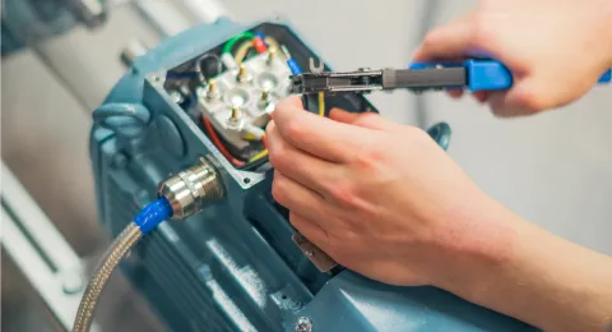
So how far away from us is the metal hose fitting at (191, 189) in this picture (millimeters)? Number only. 630
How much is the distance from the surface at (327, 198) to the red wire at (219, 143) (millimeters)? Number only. 98
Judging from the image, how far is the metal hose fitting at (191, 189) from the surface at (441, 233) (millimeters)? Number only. 157
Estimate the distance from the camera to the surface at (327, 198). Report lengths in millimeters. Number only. 601
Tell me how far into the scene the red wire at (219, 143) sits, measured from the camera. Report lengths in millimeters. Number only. 662
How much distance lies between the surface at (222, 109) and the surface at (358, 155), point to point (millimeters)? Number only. 114
